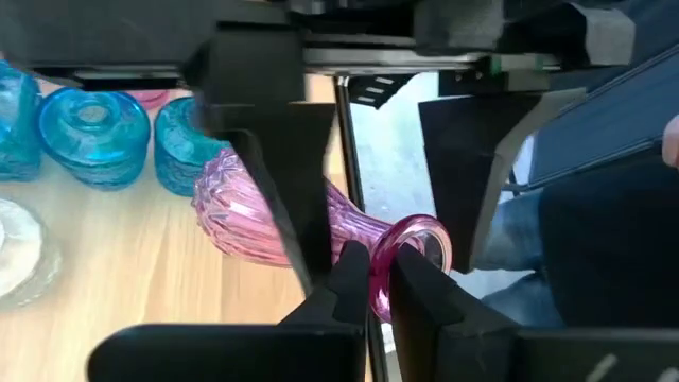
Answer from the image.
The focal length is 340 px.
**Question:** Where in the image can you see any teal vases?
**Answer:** x=96, y=133

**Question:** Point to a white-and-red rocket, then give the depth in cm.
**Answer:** I can't see the white-and-red rocket here.

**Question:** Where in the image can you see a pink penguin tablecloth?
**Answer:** I can't spot any pink penguin tablecloth.

